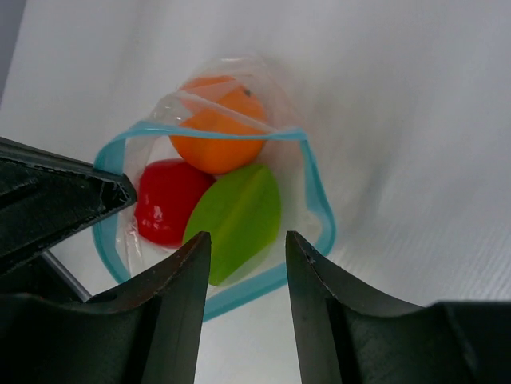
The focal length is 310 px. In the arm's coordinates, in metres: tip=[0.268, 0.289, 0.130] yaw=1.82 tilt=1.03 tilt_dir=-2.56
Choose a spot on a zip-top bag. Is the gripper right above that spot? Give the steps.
Zip-top bag: at (318, 210)
Spot straight below the gripper: (316, 229)
Offset right in the picture: about 0.003 m
Offset up in the picture: about 0.016 m
Picture right, in the arm's axes = (cos(yaw), sin(yaw)) = (cos(1.82), sin(1.82)) = (-0.247, 0.969)
Picture up, in the arm's axes = (-sin(yaw), cos(yaw)) = (-0.969, -0.247)
Move = offset right * picture right + offset up * picture up = 0.003 * (-0.247, 0.969) + 0.016 * (-0.969, -0.247) = (-0.016, -0.001) m
New position = tip + move = (0.268, 0.289) + (-0.016, -0.001) = (0.252, 0.288) m
Distance to move = sqrt((-0.016)^2 + (-0.001)^2) = 0.016 m
Lined up (within 0.02 m)? 0.016 < 0.02, so yes
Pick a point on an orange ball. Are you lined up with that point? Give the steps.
Orange ball: at (217, 128)
Spot straight below the gripper: (316, 229)
Offset right in the picture: about -0.047 m
Offset up in the picture: about 0.069 m
Picture right, in the arm's axes = (cos(yaw), sin(yaw)) = (cos(1.82), sin(1.82)) = (-0.247, 0.969)
Picture up, in the arm's axes = (-sin(yaw), cos(yaw)) = (-0.969, -0.247)
Move = offset right * picture right + offset up * picture up = -0.047 * (-0.247, 0.969) + 0.069 * (-0.969, -0.247) = (-0.055, -0.063) m
New position = tip + move = (0.268, 0.289) + (-0.055, -0.063) = (0.213, 0.226) m
Distance to move = sqrt((-0.055)^2 + (-0.063)^2) = 0.084 m
Lined up (within 0.02 m)? 0.084 >= 0.02, so no
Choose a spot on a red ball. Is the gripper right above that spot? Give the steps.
Red ball: at (166, 202)
Spot straight below the gripper: (316, 229)
Offset right in the picture: about -0.099 m
Offset up in the picture: about 0.020 m
Picture right, in the arm's axes = (cos(yaw), sin(yaw)) = (cos(1.82), sin(1.82)) = (-0.247, 0.969)
Picture up, in the arm's axes = (-sin(yaw), cos(yaw)) = (-0.969, -0.247)
Move = offset right * picture right + offset up * picture up = -0.099 * (-0.247, 0.969) + 0.020 * (-0.969, -0.247) = (0.005, -0.101) m
New position = tip + move = (0.268, 0.289) + (0.005, -0.101) = (0.273, 0.188) m
Distance to move = sqrt(0.005^2 + (-0.101)^2) = 0.101 m
Lined up (within 0.02 m)? 0.101 >= 0.02, so no
